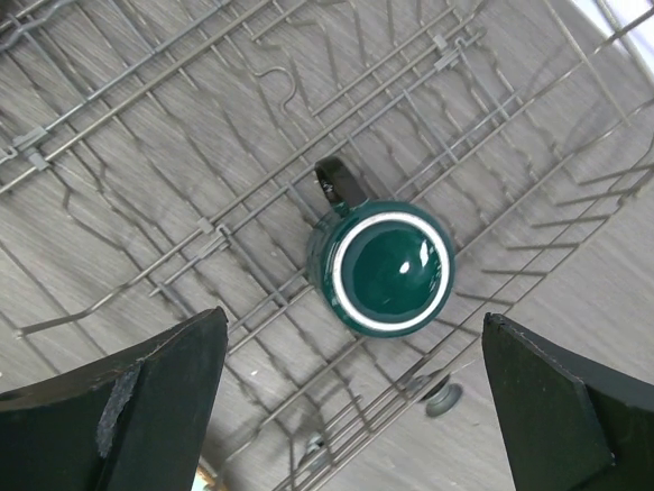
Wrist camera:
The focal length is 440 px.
Is the mug near (379, 255) found on the right side of the jaws from the camera's view? Return JSON. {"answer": true}
Distance from the end of the fingers to the dish rack near (165, 132), please. Use centimetres. Return JSON. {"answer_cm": 24.9}
